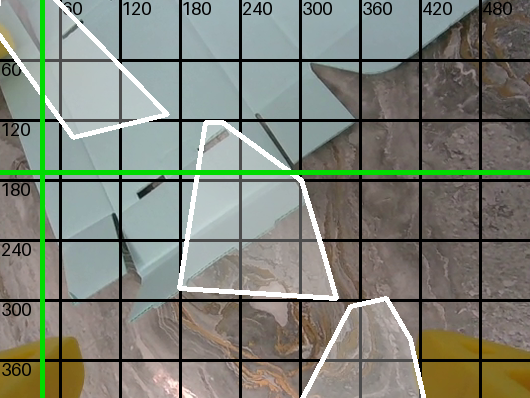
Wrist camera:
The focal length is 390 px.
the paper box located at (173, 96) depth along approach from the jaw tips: 18 centimetres
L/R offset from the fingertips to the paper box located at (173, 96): left 4 centimetres
